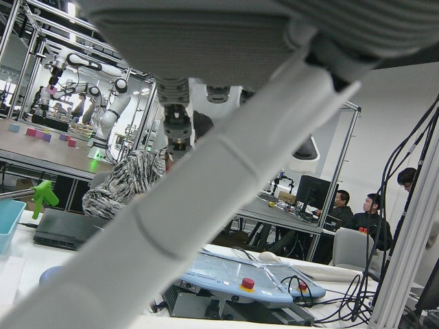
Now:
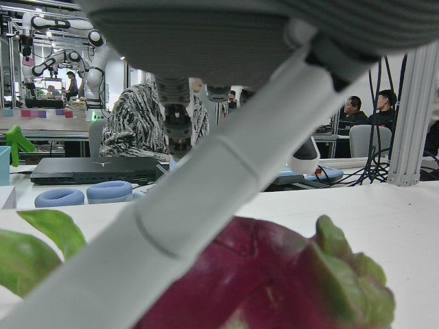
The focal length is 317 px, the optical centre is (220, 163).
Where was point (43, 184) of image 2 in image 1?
[43, 244]
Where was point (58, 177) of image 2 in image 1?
[60, 240]
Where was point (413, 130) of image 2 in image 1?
[399, 288]
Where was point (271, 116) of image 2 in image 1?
moved
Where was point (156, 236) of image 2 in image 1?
moved
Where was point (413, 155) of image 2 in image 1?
[395, 310]
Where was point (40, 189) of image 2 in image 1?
[39, 250]
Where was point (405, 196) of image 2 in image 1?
out of view
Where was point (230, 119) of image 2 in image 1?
moved
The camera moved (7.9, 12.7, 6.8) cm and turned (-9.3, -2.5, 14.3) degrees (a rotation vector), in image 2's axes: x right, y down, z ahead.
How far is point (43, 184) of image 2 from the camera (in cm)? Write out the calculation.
Same point in image 1: (43, 244)
Lens distortion: small
Corrected for the turn = (43, 244) rotated by (9.3, 2.5, -14.3) degrees = (84, 227)
Parallax in y = 227 - 184 = 43 px
Pixels from centre = 227 - 163 = 64 px
Depth = (focal length * move down - pixels from centre * move ahead) / parallax = (317 * 12.7 - 64 * 6.8) / 43 = (4025.9 - 435.2) / 43 = 3590.7 / 43 = 83.5 cm
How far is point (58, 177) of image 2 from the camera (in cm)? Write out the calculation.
Same point in image 1: (60, 240)
Lens distortion: small
Corrected for the turn = (60, 240) rotated by (9.3, 2.5, -14.3) degrees = (98, 220)
Parallax in y = 220 - 177 = 43 px
Pixels from centre = 220 - 163 = 57 px
Depth = (focal length * move down - pixels from centre * move ahead) / parallax = (317 * 12.7 - 57 * 6.8) / 43 = (4025.9 - 387.6) / 43 = 3638.3 / 43 = 84.6 cm
